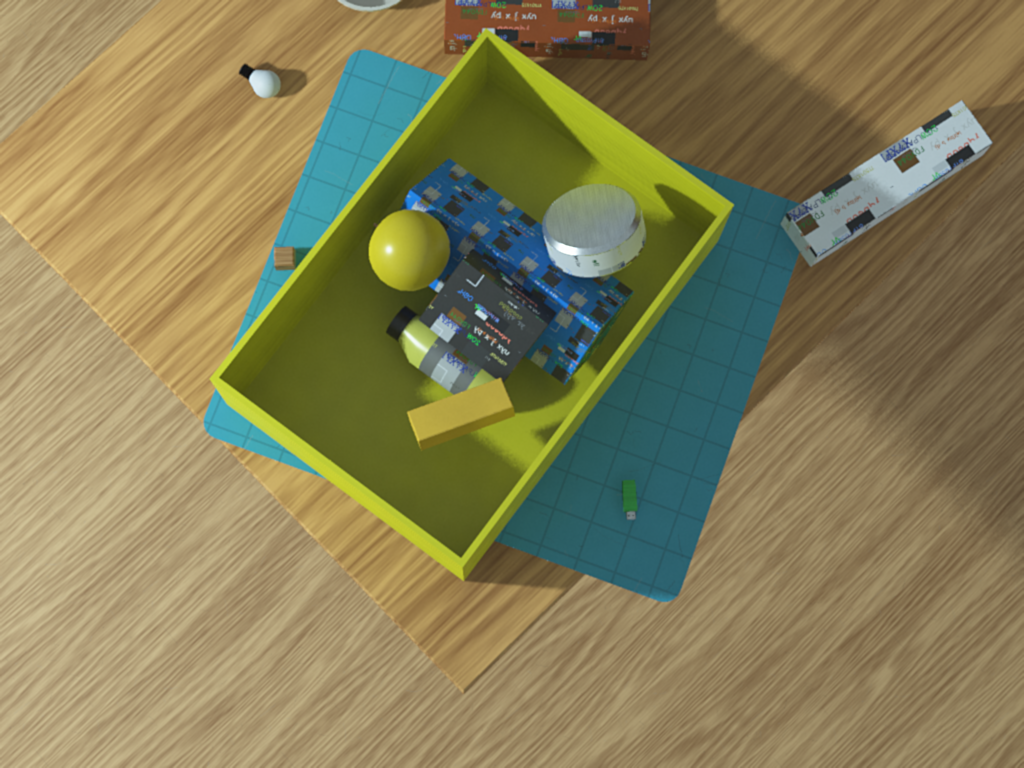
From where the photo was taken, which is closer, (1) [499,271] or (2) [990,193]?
(1) [499,271]

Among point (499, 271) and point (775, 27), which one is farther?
point (775, 27)

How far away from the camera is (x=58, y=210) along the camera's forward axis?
6.008 ft

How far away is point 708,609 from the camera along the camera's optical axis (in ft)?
8.366

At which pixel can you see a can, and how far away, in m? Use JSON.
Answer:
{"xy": [594, 230], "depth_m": 1.712}

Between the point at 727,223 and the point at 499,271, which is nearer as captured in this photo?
the point at 499,271

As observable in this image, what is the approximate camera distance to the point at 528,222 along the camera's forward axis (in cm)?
177.0

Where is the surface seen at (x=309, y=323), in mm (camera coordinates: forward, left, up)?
(1811, 179, 54)

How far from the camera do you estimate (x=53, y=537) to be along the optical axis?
2555mm

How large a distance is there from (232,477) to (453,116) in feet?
2.886

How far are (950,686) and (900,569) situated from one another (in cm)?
15.6

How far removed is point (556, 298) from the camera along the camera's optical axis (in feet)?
5.632

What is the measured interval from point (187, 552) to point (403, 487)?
0.838 m

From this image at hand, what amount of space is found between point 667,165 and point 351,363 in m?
0.330

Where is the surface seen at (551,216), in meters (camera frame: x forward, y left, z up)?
(1.734, -0.034, 0.142)

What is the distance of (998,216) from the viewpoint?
2.650m

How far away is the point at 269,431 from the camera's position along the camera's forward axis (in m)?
1.749

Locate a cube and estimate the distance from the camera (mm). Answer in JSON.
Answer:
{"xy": [284, 258], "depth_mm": 1807}

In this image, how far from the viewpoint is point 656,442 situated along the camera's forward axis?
1799 millimetres
